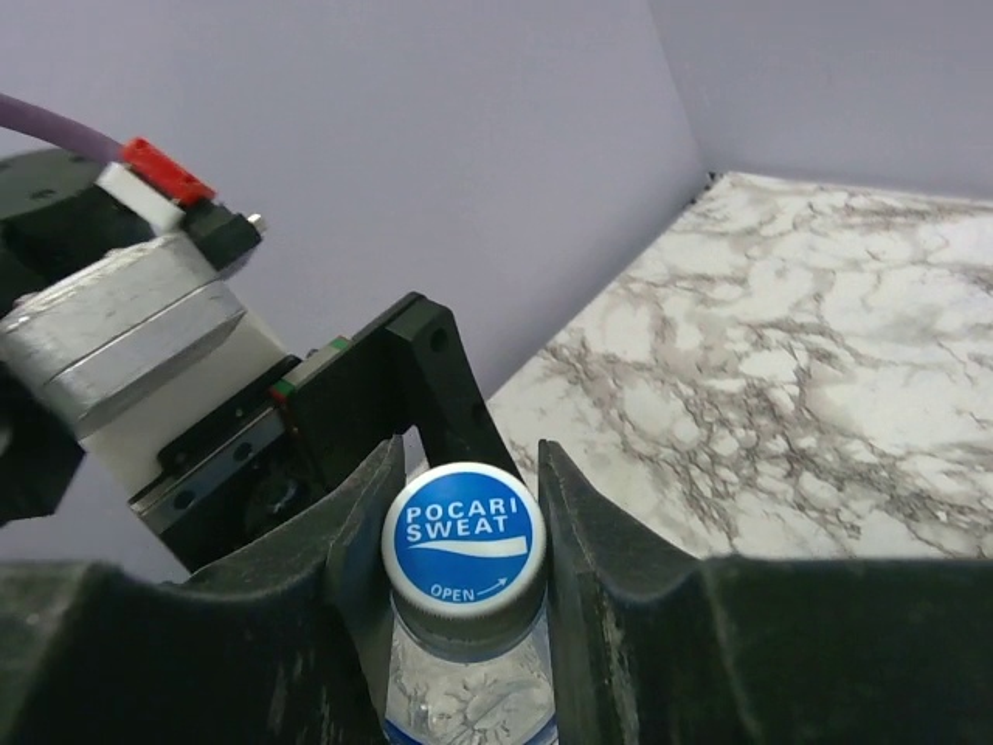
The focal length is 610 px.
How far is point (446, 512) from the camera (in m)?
0.113
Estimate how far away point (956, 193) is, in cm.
61.3
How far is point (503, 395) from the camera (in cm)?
76.9
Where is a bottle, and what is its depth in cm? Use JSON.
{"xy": [463, 531], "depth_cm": 11.0}
